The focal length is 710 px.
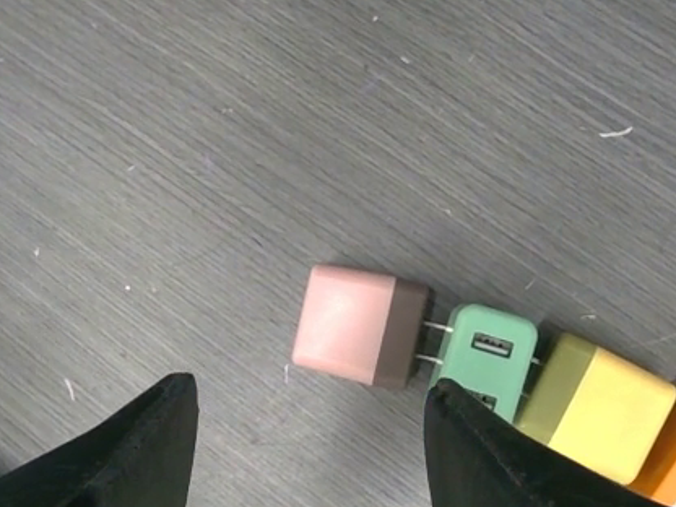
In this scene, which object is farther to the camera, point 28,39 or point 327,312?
point 28,39

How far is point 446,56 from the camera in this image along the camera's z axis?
0.29 m

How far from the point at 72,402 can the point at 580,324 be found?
212mm

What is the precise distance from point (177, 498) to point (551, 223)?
0.651 ft

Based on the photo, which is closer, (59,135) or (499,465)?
(499,465)

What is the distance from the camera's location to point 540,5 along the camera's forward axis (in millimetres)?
289

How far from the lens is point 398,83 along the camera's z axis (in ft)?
0.96

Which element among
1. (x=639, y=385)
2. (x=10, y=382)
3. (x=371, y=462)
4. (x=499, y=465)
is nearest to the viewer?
(x=499, y=465)

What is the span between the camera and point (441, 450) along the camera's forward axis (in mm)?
124

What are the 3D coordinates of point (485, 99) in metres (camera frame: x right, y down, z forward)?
(0.058, -0.061, 0.288)

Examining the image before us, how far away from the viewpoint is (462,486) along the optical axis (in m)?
0.11

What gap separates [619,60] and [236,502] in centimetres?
23.4

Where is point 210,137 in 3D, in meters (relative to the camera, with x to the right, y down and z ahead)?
(-0.054, -0.048, 0.299)

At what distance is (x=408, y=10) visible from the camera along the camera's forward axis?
29.5 centimetres

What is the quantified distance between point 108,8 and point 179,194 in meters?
0.09

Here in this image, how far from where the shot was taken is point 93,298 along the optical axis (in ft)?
0.98

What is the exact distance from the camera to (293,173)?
0.963 feet

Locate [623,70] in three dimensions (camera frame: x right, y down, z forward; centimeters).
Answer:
(11.1, -7.1, 28.3)

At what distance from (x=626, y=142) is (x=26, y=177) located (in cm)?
25.0

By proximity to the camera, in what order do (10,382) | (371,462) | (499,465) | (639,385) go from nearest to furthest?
(499,465)
(639,385)
(371,462)
(10,382)

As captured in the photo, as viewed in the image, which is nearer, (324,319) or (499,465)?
(499,465)

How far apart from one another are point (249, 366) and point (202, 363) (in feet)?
0.07

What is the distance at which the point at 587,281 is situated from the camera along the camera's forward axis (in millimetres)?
276
